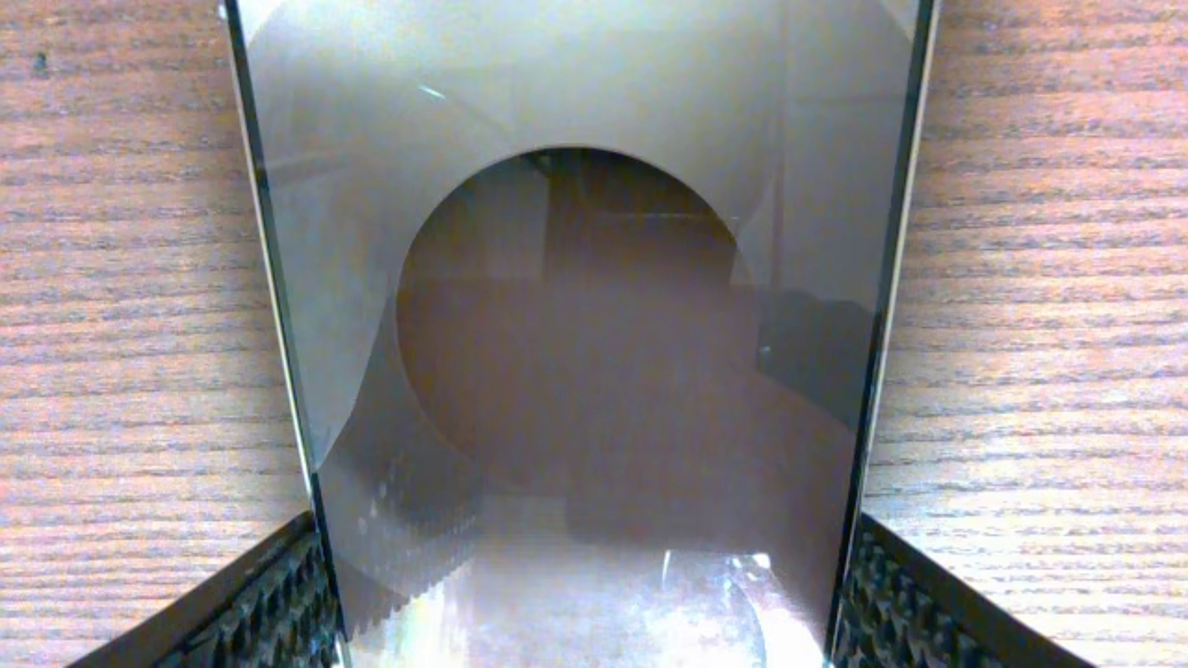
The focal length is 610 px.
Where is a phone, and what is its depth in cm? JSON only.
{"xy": [583, 186], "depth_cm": 7.2}
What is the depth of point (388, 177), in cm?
7.1
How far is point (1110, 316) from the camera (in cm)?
8.5
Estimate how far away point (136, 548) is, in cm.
10.1
